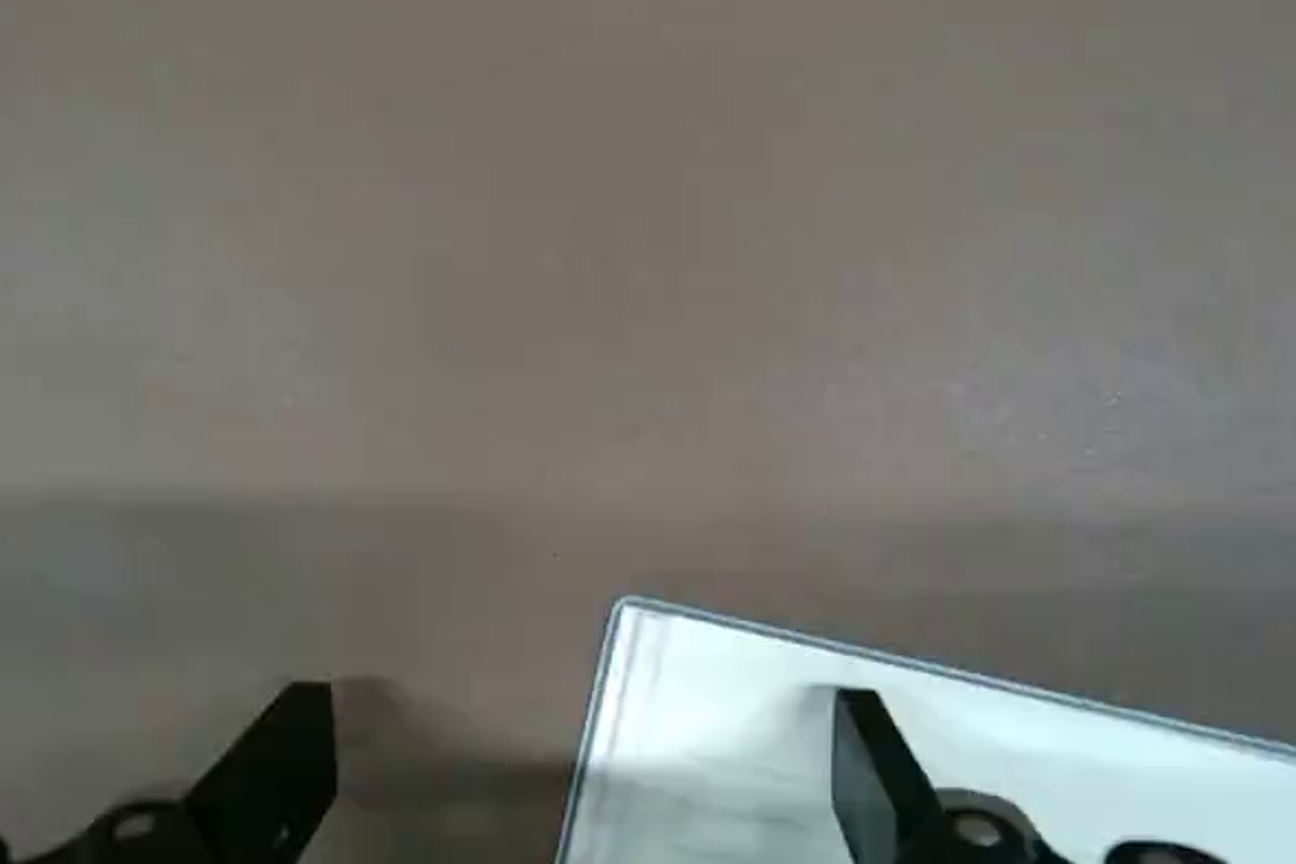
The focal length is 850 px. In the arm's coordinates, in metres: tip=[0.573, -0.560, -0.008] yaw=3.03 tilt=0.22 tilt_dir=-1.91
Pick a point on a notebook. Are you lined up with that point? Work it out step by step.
Notebook: pixel (700, 832)
Where the gripper would land: (588, 698)
Offset right in the picture ≈ 0.019 m
Offset up in the picture ≈ -0.020 m
Picture right, in the arm's axes = (cos(yaw), sin(yaw)) = (cos(3.03), sin(3.03)) = (-0.994, 0.111)
Picture up, in the arm's axes = (-sin(yaw), cos(yaw)) = (-0.111, -0.994)
Move = offset right × picture right + offset up × picture up = 0.019 × (-0.994, 0.111) + (-0.020) × (-0.111, -0.994) = (-0.017, 0.022) m
Goal = tip + move = (0.573, -0.560) + (-0.017, 0.022) = (0.556, -0.538) m
Length of the move = √((-0.017)² + 0.022²) = 0.028 m
Lined up (within 0.02 m)? 0.028 ≥ 0.02, so no
